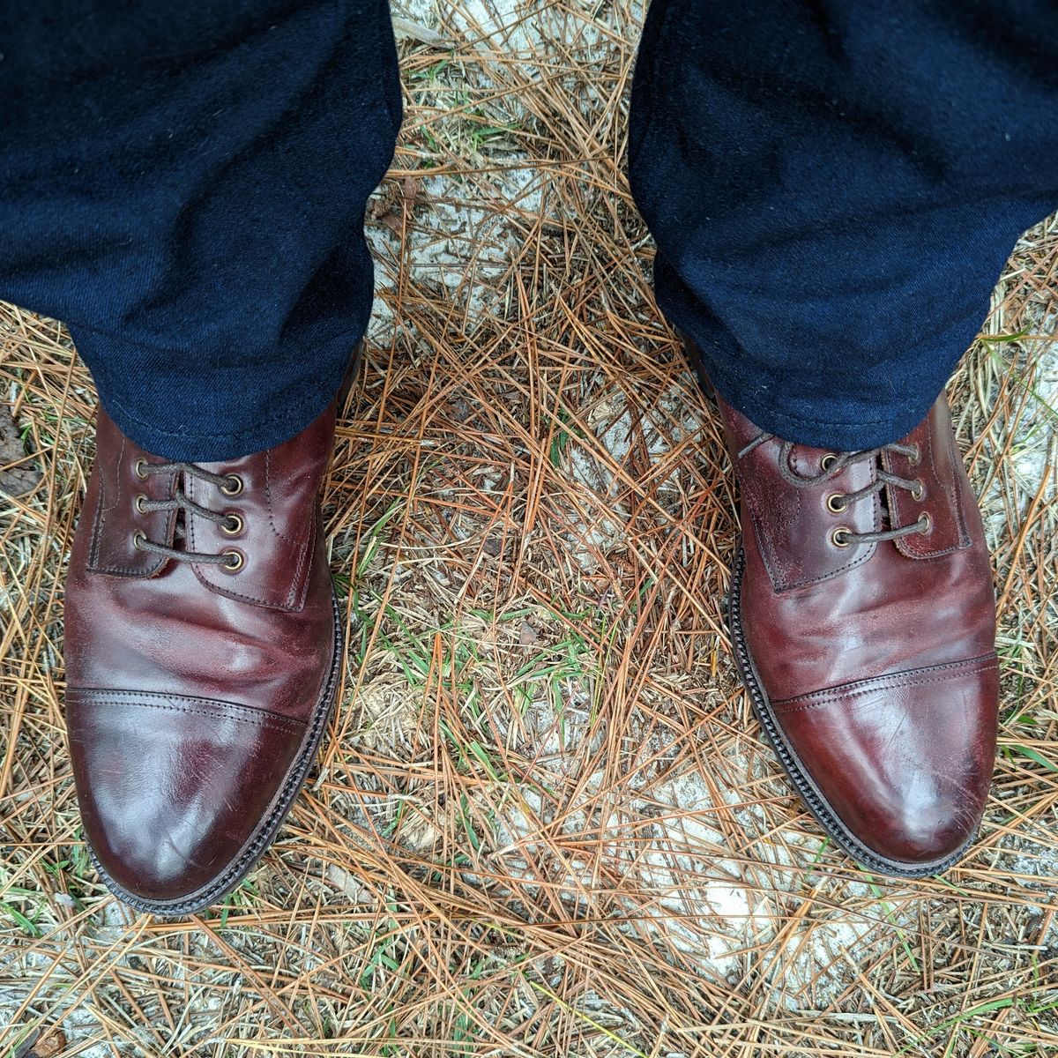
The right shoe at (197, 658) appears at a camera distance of 471 mm.
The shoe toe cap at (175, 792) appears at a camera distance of 466 mm.
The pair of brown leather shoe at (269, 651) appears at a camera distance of 479 mm.
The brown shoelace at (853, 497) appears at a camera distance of 466 mm.
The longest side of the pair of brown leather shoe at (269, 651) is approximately 366 mm.
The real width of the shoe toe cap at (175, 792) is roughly 92 mm.
